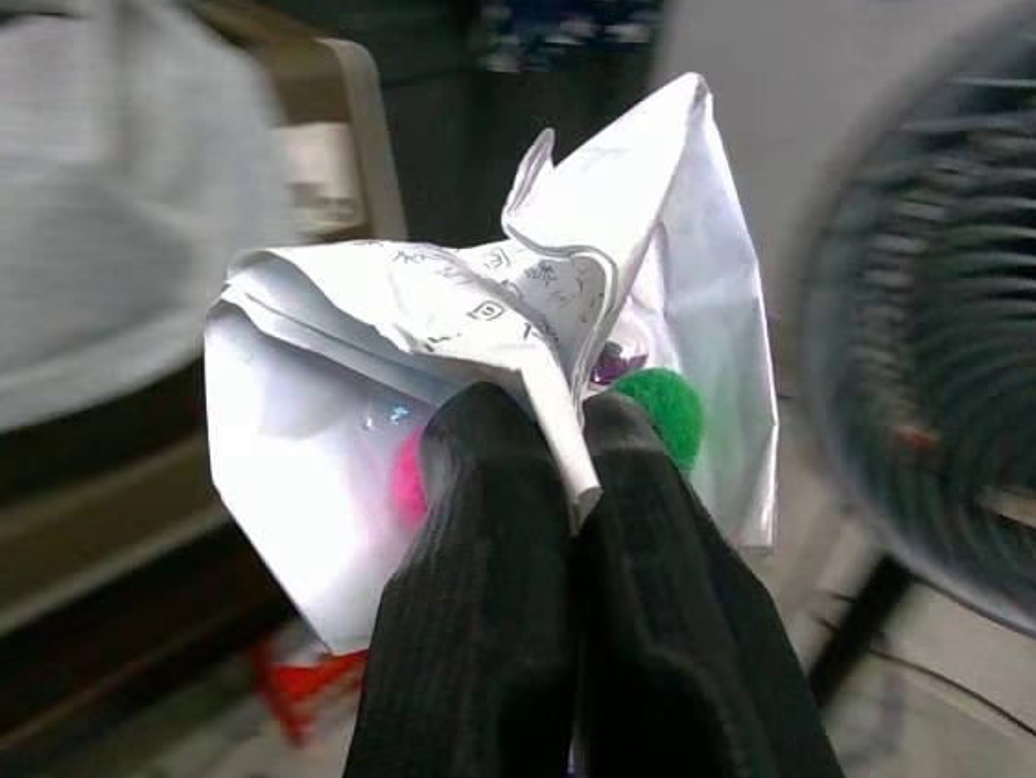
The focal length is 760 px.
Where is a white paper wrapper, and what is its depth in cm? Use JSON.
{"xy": [336, 341], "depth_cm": 10.9}
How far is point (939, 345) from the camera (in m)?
0.305
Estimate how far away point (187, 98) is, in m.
0.288
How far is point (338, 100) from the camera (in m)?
0.362
